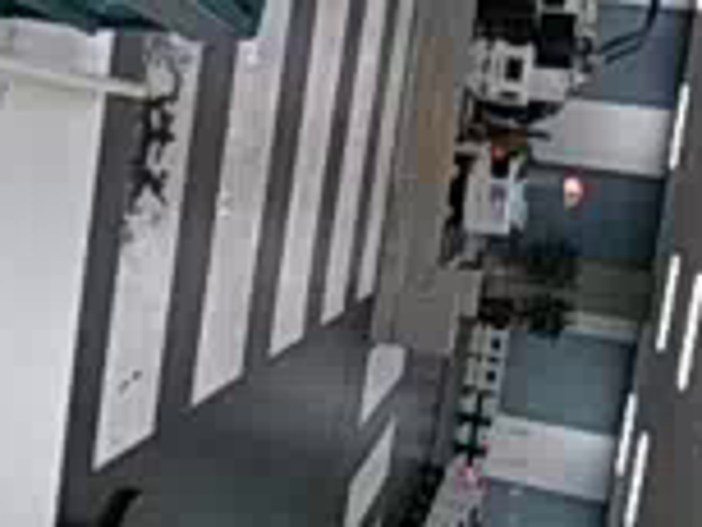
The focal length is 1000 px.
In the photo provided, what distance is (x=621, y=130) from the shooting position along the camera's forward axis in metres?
15.065

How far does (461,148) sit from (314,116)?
5.171 m

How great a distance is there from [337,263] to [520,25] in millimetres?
4749

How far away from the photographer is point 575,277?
15.213m

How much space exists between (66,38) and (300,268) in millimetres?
3971

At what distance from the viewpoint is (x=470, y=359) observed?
1576.2 centimetres

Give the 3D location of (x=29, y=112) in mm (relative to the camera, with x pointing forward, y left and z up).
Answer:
(618, 207, 97)

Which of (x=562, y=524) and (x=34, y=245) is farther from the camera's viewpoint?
(x=562, y=524)

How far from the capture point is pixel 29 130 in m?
0.622

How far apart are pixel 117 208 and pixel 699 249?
9.631m

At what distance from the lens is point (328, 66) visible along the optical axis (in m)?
4.488

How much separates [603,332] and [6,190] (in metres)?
15.085

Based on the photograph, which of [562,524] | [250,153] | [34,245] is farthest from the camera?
[562,524]

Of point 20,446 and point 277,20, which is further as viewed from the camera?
point 277,20

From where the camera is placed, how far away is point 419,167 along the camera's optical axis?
723.3 cm

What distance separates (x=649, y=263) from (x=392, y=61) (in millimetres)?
9874

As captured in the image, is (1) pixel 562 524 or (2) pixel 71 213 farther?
(1) pixel 562 524

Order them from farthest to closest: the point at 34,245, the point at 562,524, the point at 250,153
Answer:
the point at 562,524, the point at 250,153, the point at 34,245

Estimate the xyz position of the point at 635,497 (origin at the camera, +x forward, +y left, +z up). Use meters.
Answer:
(12.716, -3.431, -2.850)

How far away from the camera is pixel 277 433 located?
4759 mm

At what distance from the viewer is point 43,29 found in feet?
2.005

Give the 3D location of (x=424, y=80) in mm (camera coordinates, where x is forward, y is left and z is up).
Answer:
(7088, -500, 1310)

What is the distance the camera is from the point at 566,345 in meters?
15.378
